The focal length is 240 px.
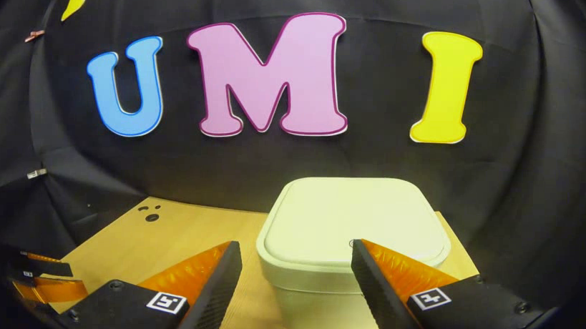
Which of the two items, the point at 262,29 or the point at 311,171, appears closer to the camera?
the point at 262,29

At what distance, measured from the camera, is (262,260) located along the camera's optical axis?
0.651ft

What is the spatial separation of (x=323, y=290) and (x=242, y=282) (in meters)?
0.333

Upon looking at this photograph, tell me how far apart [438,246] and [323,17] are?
0.458 m

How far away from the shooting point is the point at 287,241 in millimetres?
215

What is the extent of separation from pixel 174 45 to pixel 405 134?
1.920ft

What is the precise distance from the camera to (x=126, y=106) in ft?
1.641

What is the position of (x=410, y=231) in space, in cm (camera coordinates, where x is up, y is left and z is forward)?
(-8.2, -12.3, 21.2)

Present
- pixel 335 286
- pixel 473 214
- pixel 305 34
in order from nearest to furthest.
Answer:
pixel 335 286 < pixel 305 34 < pixel 473 214

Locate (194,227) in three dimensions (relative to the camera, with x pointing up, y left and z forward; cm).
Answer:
(-22.1, 29.7, 63.5)

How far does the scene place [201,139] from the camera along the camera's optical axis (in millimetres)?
548

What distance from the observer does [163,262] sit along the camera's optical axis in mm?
477

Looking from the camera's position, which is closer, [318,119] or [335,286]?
[335,286]

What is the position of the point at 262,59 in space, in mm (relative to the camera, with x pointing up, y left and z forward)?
(242, 63, 419)

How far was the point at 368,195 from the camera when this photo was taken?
292mm

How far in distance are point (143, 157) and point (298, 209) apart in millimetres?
589

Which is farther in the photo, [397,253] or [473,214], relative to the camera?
[473,214]

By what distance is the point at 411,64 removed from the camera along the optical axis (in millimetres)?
381

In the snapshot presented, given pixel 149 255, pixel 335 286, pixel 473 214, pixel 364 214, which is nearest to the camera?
pixel 335 286

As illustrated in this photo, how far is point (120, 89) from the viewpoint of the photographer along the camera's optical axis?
47.5cm

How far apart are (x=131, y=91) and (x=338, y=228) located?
61.7 centimetres

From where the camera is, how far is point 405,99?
42.7cm

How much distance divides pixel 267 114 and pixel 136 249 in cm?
56.8
